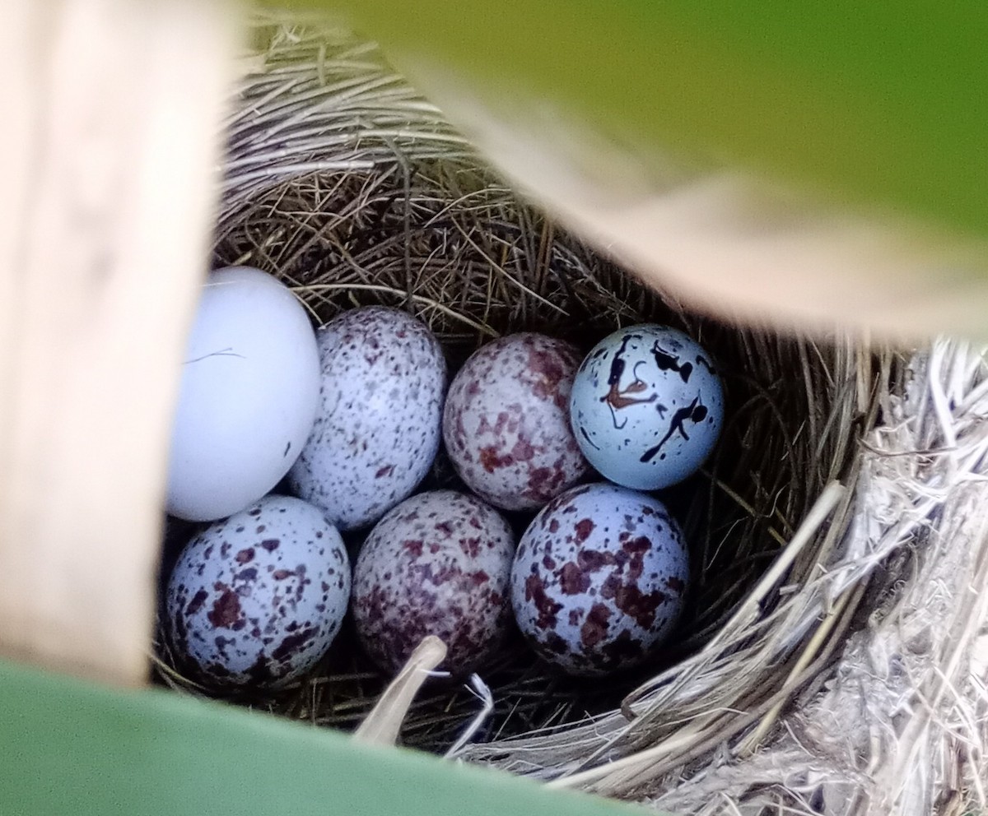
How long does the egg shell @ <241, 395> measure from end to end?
Around 1.1 inches long.
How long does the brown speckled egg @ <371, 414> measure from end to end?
Around 1.0 inches long.
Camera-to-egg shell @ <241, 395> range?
Somewhere near 4.8 inches.
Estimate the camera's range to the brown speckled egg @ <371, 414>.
I'd estimate 5.3 inches.
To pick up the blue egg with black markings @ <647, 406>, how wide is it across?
0.7 inches
